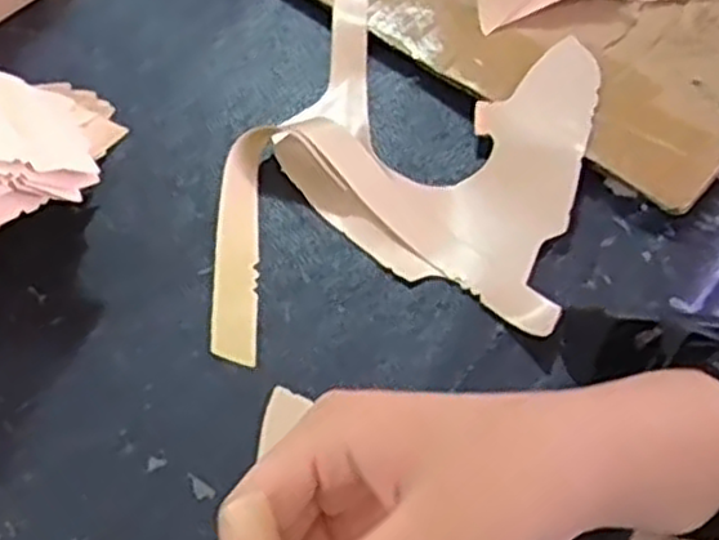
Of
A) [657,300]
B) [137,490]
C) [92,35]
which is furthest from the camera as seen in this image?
[92,35]

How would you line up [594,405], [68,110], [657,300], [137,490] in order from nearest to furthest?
[594,405]
[137,490]
[657,300]
[68,110]

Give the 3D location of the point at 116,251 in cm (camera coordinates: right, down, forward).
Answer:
(-11.4, -0.9, 41.1)

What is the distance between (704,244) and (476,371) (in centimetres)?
12.9

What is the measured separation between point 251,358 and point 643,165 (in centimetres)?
20.5

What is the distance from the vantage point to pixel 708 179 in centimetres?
41.5

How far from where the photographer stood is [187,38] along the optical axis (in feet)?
1.610

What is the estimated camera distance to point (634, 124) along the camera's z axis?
43.0 cm

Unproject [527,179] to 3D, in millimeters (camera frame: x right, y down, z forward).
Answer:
(81, -44, 421)

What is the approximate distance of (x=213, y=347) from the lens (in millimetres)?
384

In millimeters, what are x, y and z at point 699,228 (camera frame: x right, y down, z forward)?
(161, -20, 414)

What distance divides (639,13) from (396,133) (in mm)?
150

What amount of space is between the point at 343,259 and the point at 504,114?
0.113 meters

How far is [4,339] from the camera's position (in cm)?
38.8

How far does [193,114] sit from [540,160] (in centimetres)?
18.0

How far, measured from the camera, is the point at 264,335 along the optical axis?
38.9 centimetres

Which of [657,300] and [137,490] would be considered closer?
[137,490]

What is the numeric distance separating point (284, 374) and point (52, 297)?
0.114m

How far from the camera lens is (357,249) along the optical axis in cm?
41.2

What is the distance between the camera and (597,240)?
41.2 cm

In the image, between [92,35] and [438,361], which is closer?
[438,361]

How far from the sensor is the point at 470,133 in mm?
442

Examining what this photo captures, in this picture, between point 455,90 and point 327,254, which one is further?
point 455,90
